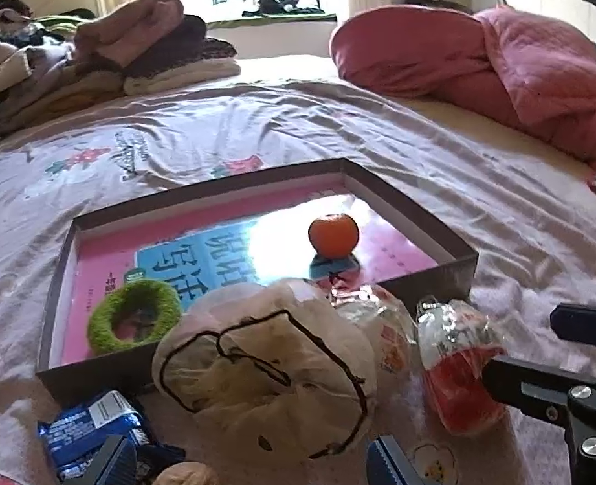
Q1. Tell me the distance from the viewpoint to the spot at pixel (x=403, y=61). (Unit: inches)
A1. About 33.8 inches

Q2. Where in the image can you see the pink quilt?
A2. (x=552, y=79)

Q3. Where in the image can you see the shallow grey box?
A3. (x=452, y=264)

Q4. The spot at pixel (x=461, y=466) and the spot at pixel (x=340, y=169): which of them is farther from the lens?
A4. The spot at pixel (x=340, y=169)

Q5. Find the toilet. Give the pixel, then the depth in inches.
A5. There isn't a toilet in this view.

